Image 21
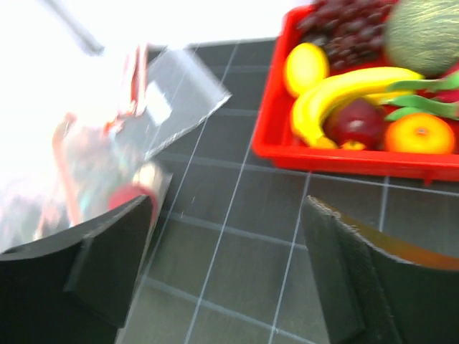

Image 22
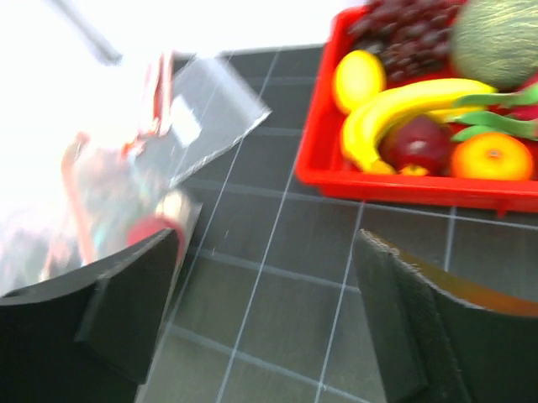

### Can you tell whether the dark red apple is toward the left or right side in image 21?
right

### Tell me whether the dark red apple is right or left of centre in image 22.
right

